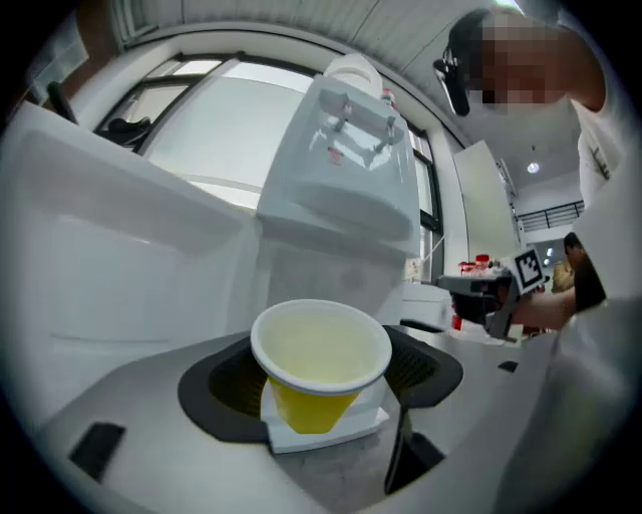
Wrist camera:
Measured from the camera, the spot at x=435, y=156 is 142 cm away.
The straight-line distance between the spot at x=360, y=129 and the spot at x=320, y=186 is 26 cm.
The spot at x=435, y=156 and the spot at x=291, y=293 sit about 231 cm from each other.
